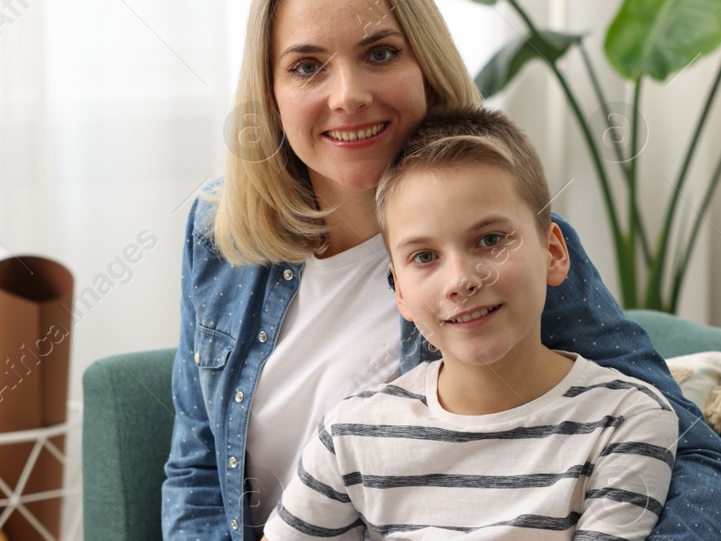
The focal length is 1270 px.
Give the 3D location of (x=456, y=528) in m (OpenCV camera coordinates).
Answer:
(0.09, 0.23, 1.11)

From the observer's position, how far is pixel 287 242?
134 centimetres

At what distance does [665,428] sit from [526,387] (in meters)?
0.13

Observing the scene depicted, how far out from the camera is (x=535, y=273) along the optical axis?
1.12m

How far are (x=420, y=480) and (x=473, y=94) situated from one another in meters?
0.43

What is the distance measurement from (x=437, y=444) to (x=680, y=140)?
192 cm

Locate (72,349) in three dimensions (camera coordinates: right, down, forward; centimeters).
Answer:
(-57, 16, 256)

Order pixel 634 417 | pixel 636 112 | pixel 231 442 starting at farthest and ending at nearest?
pixel 636 112 → pixel 231 442 → pixel 634 417

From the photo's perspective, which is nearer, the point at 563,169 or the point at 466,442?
the point at 466,442

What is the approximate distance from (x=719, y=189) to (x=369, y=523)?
1.97 meters

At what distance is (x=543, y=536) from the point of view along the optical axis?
107 centimetres

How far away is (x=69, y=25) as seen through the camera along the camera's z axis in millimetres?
2493

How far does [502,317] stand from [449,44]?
0.35 metres

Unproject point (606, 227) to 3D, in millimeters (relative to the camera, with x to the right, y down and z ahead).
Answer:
(546, -96, 2796)

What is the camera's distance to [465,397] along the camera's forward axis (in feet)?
3.76

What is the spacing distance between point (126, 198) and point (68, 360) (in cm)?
56

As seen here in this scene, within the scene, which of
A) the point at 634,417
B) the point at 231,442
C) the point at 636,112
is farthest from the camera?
the point at 636,112

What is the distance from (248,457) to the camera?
1349 millimetres

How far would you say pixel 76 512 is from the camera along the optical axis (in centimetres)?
229

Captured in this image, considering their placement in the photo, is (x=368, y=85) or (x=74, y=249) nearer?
(x=368, y=85)

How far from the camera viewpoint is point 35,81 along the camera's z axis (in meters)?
2.45

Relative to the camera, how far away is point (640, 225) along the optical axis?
8.45 feet
